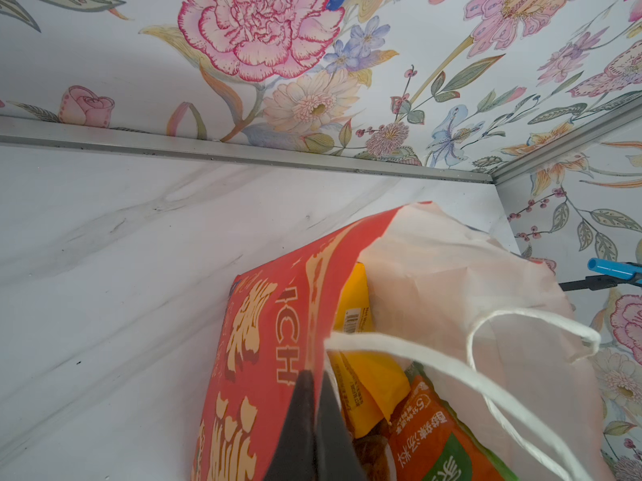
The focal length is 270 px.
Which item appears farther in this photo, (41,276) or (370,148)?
(370,148)

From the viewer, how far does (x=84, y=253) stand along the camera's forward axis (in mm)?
265

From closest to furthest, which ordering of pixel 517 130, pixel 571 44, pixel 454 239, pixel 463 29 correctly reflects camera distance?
1. pixel 454 239
2. pixel 463 29
3. pixel 571 44
4. pixel 517 130

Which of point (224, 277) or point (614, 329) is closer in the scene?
point (224, 277)

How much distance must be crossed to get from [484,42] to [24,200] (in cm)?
56.1

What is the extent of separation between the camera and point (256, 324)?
13.8 cm

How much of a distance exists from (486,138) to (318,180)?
0.431 metres

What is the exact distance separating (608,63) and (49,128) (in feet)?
2.670

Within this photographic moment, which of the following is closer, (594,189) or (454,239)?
(454,239)

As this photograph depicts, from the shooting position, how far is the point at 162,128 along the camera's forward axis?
0.350 meters

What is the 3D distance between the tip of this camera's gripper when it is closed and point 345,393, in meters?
0.127

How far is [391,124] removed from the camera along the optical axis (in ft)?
1.576

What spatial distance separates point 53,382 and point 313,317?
0.285m

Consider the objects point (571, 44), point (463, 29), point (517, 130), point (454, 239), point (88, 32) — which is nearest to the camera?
point (454, 239)

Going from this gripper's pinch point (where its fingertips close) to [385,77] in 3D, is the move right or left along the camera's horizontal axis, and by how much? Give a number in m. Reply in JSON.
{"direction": "right", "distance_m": 0.093}

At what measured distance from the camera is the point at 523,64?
1.382 ft

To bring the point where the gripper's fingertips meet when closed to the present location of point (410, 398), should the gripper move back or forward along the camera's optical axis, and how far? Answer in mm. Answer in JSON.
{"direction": "forward", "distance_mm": 143}

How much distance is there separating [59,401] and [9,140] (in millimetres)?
252

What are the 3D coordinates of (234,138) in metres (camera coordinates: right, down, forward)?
(-0.132, -0.145, 0.403)

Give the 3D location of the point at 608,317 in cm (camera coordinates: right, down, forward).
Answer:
(65.6, 16.3, 64.0)

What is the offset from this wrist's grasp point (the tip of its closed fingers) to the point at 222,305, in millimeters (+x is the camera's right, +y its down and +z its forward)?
(-113, 22, 221)

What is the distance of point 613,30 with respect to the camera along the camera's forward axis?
391mm

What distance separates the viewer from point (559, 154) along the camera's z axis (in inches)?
26.87

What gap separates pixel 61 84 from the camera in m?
0.266

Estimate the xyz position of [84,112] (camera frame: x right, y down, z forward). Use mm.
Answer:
(-273, -138, 300)

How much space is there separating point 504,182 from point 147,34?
2.909 feet

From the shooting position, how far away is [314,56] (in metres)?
0.317
